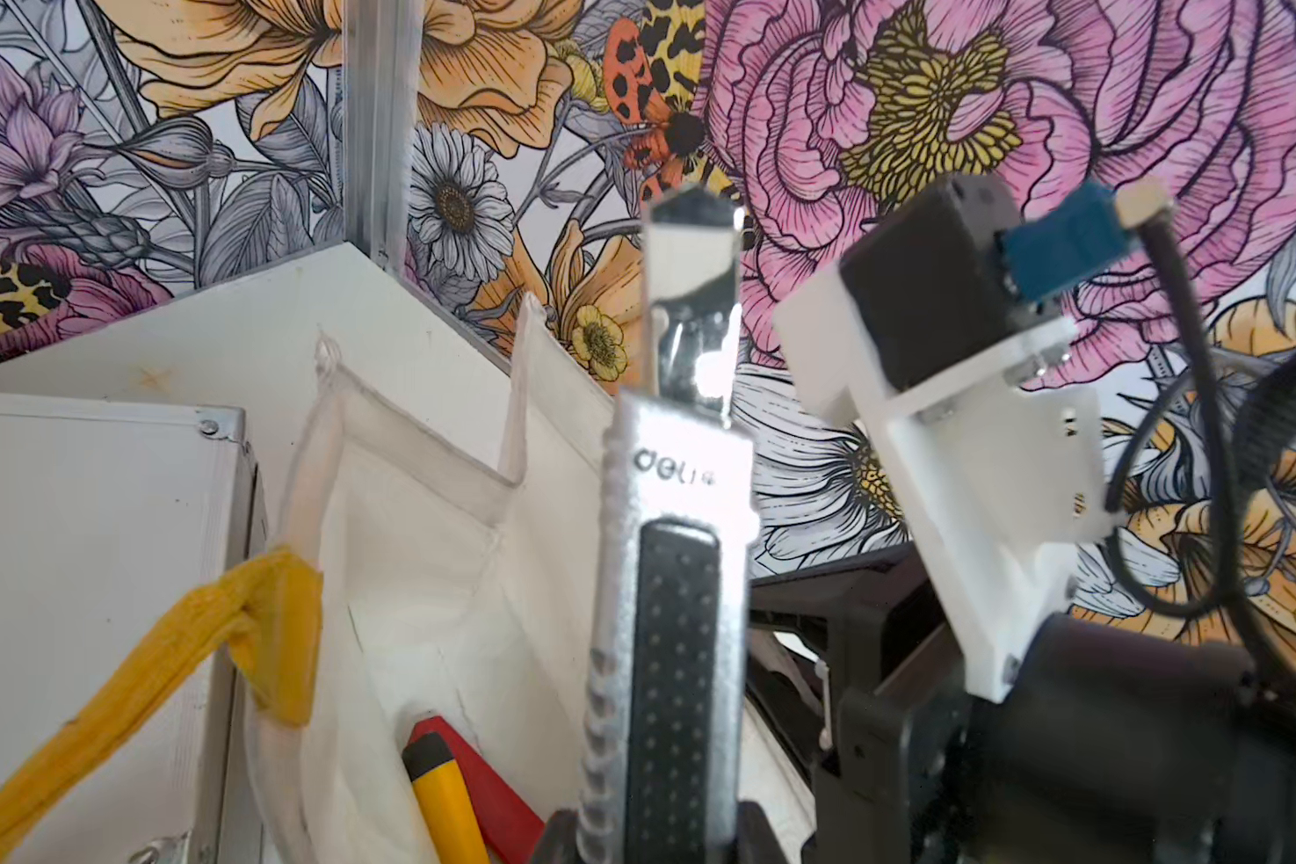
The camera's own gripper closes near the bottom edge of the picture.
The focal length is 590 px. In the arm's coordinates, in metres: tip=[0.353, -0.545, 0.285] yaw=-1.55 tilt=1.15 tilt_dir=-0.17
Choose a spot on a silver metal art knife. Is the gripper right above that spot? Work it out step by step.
Silver metal art knife: pixel (676, 637)
Where the gripper would land: (657, 845)
Gap right in the image: about -0.010 m (measured in the arm's xy plane; from this camera angle, the point appears right of the landing spot)
Gap up in the image: about 0.018 m
Image right, in the arm's axes = (cos(yaw), sin(yaw)) = (cos(-1.55), sin(-1.55)) = (0.021, -1.000)
Image up, in the arm's axes = (-sin(yaw), cos(yaw)) = (1.000, 0.021)
Move = gap right * image right + gap up * image up = -0.010 * (0.021, -1.000) + 0.018 * (1.000, 0.021) = (0.018, 0.010) m
Target = tip + move = (0.353, -0.545) + (0.018, 0.010) = (0.371, -0.535) m
Distance to move = sqrt(0.018^2 + 0.010^2) = 0.021 m
Lined up (within 0.02 m)? 0.021 >= 0.02, so no
